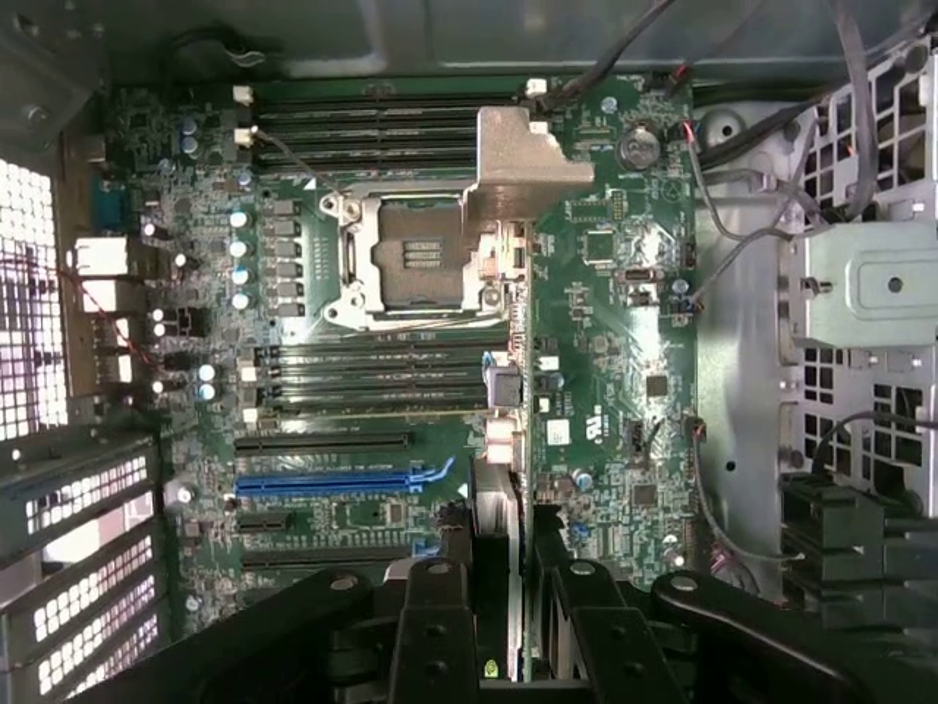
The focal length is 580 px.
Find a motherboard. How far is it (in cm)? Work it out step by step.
Location: (375, 323)
Opposite edges: (102, 364), (693, 336)
Span in pixels = √((693 − 102)² + (364 − 336)²) = 592 px
Real span ≈ 30.1 cm
Distance = focal length × real span / span in pixels = 580 × 30.1 / 592 = 29.5 cm
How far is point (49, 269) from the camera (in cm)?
25.3
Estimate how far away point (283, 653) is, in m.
0.085
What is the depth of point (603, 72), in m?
0.250
